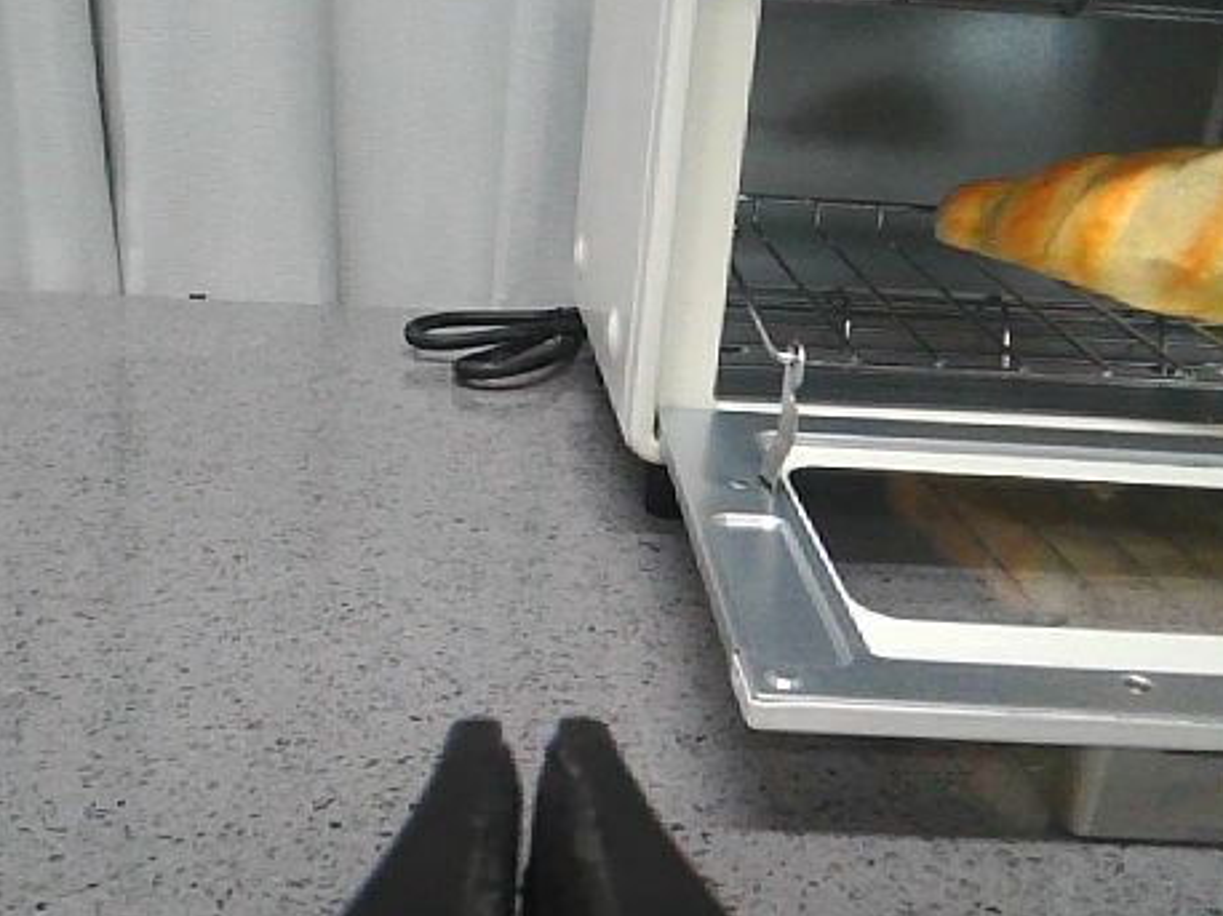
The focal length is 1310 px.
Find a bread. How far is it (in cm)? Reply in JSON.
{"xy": [1210, 233], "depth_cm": 39.3}
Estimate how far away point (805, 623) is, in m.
0.292
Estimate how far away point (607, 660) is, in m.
0.343
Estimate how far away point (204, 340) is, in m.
0.591
